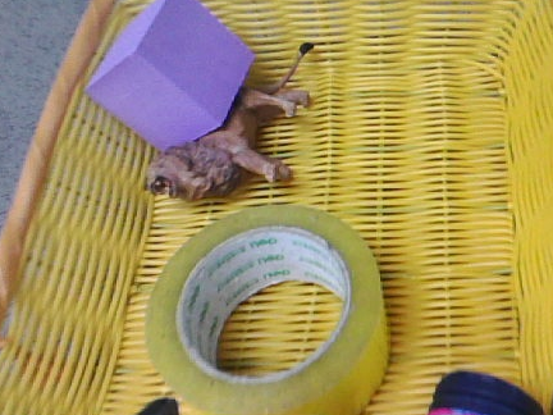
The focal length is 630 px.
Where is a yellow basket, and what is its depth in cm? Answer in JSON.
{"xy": [488, 140], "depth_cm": 37.7}
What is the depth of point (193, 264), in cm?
30.7
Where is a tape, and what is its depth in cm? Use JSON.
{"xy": [270, 313], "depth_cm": 34.5}
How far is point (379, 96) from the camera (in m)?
0.402
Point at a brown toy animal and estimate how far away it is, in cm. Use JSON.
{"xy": [219, 160], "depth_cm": 35.3}
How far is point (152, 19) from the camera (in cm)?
33.5
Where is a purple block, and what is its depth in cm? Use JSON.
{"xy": [170, 64], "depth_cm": 33.8}
